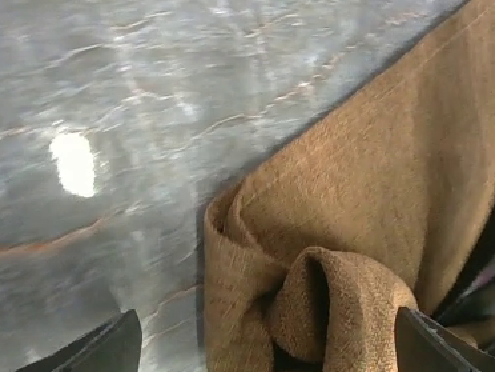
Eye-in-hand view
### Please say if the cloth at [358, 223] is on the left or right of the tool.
It's right for the cloth.

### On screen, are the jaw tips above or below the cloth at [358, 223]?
In the image, the jaw tips are below the cloth at [358, 223].

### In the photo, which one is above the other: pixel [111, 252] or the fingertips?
Pixel [111, 252] appears above the fingertips in the photo.

